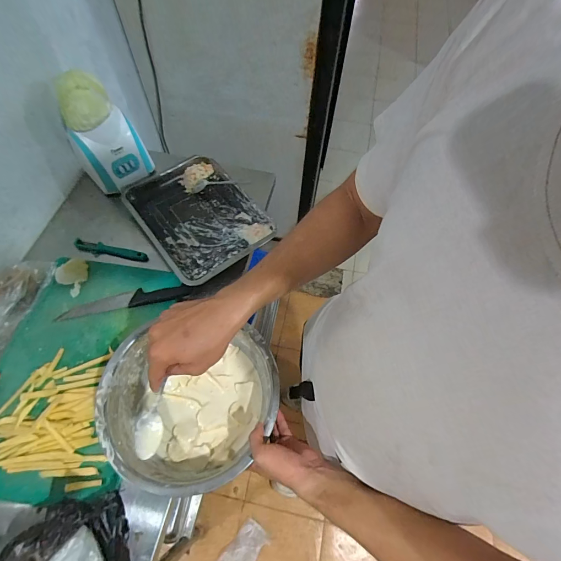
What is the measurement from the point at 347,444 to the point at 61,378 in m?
0.527

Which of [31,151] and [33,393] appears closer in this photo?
[33,393]

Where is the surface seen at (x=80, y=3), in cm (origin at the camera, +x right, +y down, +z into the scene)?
(-41.7, -57.8, 67.7)

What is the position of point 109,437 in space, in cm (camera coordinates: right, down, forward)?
(-25.2, 23.1, 47.7)

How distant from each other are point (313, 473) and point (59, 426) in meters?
0.430

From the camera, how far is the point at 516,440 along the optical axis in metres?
0.170

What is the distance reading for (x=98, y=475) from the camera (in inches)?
20.82

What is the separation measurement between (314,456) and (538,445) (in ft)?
1.162

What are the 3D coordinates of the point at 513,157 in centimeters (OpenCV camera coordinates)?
(12.3, -6.5, 17.2)

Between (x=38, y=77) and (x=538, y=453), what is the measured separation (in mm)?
904

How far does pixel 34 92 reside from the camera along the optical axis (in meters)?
0.639

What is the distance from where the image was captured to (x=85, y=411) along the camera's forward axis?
0.570 m

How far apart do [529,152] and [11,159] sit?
32.45 inches

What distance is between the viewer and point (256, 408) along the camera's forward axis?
58.0 centimetres

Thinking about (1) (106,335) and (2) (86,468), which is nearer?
(2) (86,468)

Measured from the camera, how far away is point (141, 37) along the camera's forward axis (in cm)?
90.3

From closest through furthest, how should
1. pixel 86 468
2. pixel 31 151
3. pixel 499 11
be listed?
pixel 499 11
pixel 86 468
pixel 31 151

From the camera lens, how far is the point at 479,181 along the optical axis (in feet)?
0.610

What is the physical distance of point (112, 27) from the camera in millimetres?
785

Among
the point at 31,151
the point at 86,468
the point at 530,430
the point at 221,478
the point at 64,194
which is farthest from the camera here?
the point at 64,194

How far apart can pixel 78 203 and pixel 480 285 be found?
872 millimetres

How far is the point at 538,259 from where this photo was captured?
0.519 feet

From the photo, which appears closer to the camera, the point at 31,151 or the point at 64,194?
the point at 31,151
